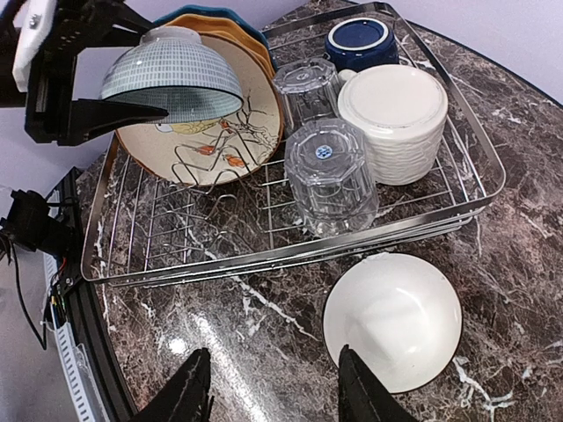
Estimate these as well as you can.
Q1. In a horizontally flipped print of this photo, which half, left or right, should you tell a friend to check for the part of the dish rack at (157, 232)? Return JSON.
A1. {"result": "right"}

Q2. Which way should the dish rack at (157, 232) slide to reach the farther side edge of the photo, right or left? Return JSON.
A2. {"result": "right"}

